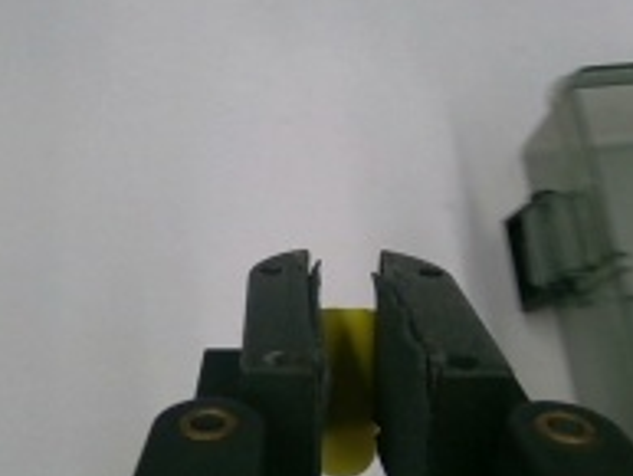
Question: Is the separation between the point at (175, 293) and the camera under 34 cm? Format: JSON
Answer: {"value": true}

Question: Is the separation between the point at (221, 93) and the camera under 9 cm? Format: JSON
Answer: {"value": false}

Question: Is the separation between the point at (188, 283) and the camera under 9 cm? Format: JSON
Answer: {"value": false}

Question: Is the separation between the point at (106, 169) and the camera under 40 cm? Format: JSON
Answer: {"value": true}

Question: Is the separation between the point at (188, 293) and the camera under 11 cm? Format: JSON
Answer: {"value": false}

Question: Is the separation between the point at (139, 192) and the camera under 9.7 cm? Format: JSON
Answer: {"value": false}

